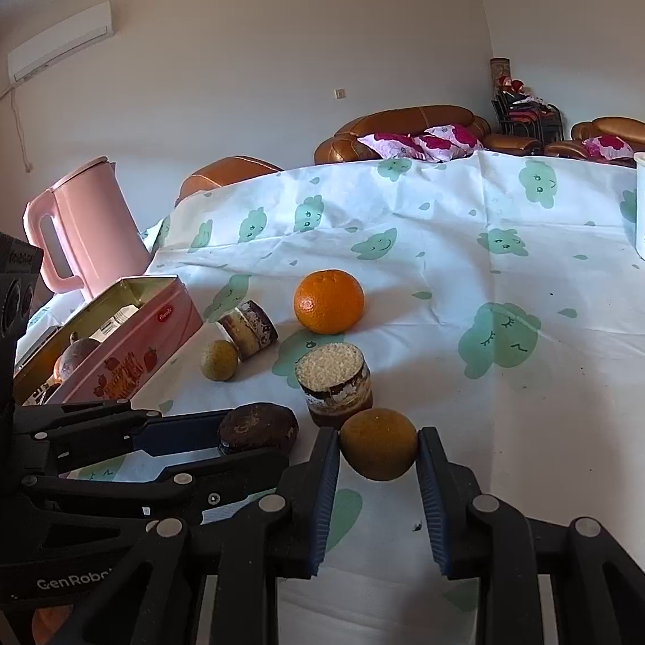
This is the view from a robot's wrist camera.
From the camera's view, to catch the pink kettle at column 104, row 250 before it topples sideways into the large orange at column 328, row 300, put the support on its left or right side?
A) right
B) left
A)
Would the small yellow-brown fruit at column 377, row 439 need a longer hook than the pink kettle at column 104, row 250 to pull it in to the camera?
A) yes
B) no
B)
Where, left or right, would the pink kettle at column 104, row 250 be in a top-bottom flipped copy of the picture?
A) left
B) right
A)
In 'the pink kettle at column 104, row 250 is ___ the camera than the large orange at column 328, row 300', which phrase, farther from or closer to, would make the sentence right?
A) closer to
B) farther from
B)
